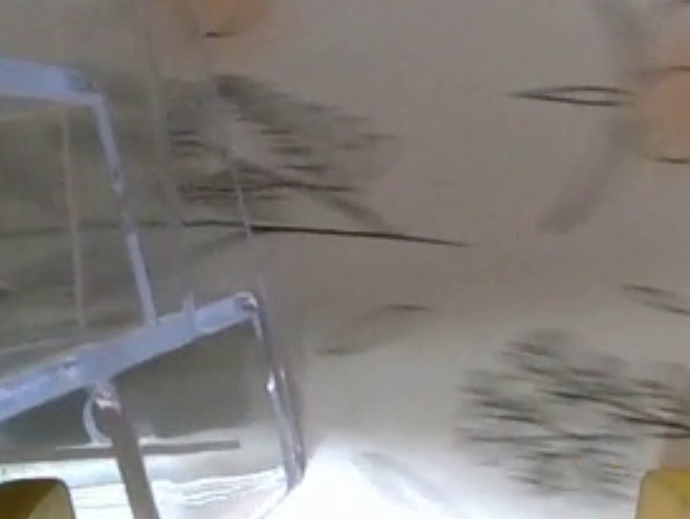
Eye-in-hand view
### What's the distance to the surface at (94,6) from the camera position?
~10 centimetres

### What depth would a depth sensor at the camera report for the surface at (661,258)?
~9 centimetres

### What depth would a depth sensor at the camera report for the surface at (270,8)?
~10 centimetres

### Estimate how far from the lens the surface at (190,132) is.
~10 centimetres

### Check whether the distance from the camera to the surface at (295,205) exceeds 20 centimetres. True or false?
false

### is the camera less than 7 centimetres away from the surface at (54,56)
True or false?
false

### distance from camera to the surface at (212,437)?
~11 centimetres

